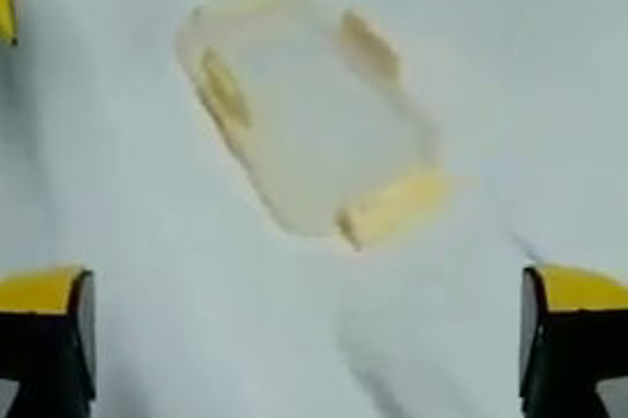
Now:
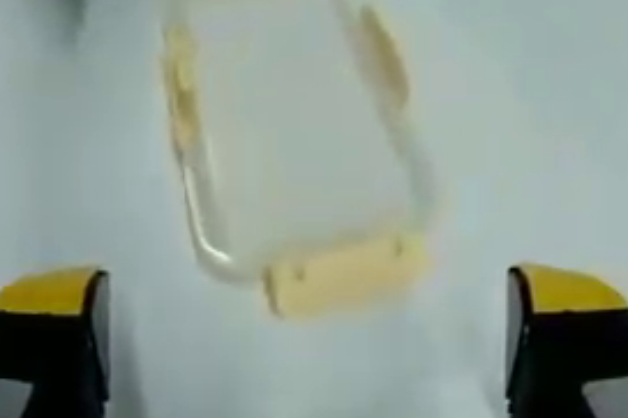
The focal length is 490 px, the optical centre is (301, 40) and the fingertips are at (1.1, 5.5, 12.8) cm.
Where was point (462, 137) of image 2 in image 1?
[448, 94]
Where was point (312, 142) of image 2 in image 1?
[336, 119]
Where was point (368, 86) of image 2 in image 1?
[359, 73]
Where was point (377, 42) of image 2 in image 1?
[361, 38]
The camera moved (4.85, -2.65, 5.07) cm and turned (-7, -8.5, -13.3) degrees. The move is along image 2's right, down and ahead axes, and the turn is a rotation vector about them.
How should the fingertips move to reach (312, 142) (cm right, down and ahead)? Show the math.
Match in image 1: (336, 119)
Lens distortion: small
With the camera's turn undone = (336, 119) rotated by (7, 8.5, 13.3) degrees = (396, 74)
Shift in x = 396 - 312 = 84 px
Pixels from centre = 396 - 301 = 95 px
Depth = (focal length · move right - pixels from centre · move ahead) / shift = (490 · 4.85 - 95 · 5.07) / 84 = (2376.5 - 481.65) / 84 = 1894.85 / 84 = 22.6 cm
Right of the camera = (x - centre x) · depth / focal length = (312 - 301) · 22.6 / 490 = 0.5 cm
Down from the camera = (y - centre y) · depth / focal length = (142 - 40) · 22.6 / 490 = 4.7 cm
Offset = (right, down, depth) - fingertips = (0.5, 4.7, 22.6) - (1.1, 5.5, 12.8) = (-0.6, -0.8, 9.8) cm
Between the fingers? no
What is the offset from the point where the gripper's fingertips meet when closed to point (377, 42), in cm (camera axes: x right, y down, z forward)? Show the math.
Match in image 1: (361, 38)
Lens distortion: small
With the camera's turn undone = (361, 38) rotated by (7, 8.5, 13.3) degrees = (443, 0)
Shift in x = 443 - 377 = 66 px
Pixels from centre = 443 - 301 = 142 px
Depth = (focal length · move right - pixels from centre · move ahead) / shift = (490 · 4.85 - 142 · 5.07) / 66 = (2376.5 - 719.94) / 66 = 1656.56 / 66 = 25.1 cm
Right of the camera = (x - centre x) · depth / focal length = (377 - 301) · 25.1 / 490 = 3.9 cm
Down from the camera = (y - centre y) · depth / focal length = (42 - 40) · 25.1 / 490 = 0.1 cm
Offset = (right, down, depth) - fingertips = (3.9, 0.1, 25.1) - (1.1, 5.5, 12.8) = (2.8, -5.4, 12.3) cm
Between the fingers? no
